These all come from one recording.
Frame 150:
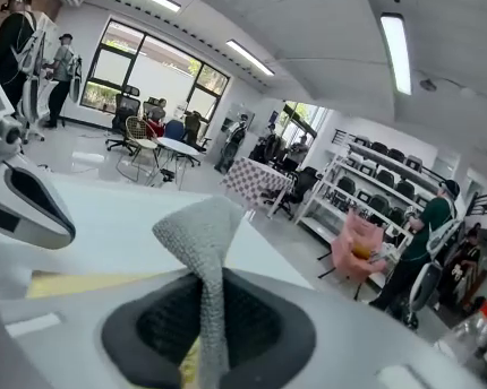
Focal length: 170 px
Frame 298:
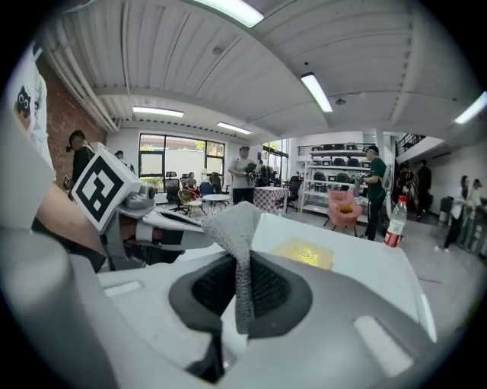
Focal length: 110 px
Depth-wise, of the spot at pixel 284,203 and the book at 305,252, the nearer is the book at 305,252.
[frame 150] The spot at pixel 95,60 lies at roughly two hundred thirty-five centimetres from the camera.
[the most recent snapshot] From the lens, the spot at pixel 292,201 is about three hundred eighty-seven centimetres away.
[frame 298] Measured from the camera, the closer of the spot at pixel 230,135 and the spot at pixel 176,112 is the spot at pixel 176,112.
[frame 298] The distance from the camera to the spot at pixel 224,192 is four hundred seventeen centimetres.
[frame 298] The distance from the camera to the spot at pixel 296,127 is three hundred sixty-nine centimetres.
